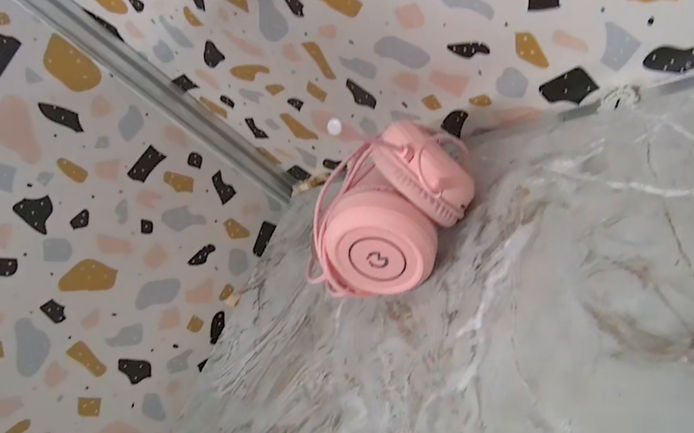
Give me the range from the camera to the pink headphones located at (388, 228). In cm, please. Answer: 45.5 centimeters
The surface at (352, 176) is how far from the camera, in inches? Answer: 21.1 inches
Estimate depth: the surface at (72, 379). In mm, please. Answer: 766 millimeters
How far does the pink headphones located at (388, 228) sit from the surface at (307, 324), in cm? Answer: 21.2 centimeters
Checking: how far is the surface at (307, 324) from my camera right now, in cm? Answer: 62.2 centimeters
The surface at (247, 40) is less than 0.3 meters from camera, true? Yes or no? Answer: No
